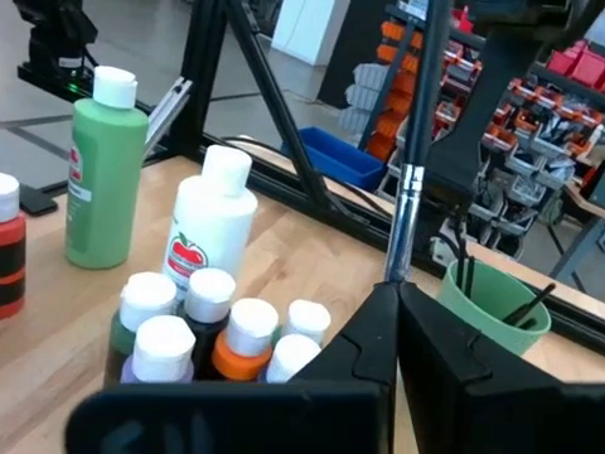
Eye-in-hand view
> Sweeping the taller white bottle at column 216, row 203 closer to the green bottle at column 109, row 126: fingers go on which side of the taller white bottle at column 216, row 203, left or right, in the camera view?
right
> If an outpainting tool extended the scene outward past the green bottle at column 109, row 126, away from the taller white bottle at column 216, row 203, which border would grow, left or right?
left
> If a horizontal line swept down the image from its top edge, which would it touch first, the green bottle at column 109, row 126 or the taller white bottle at column 216, row 203?
the green bottle
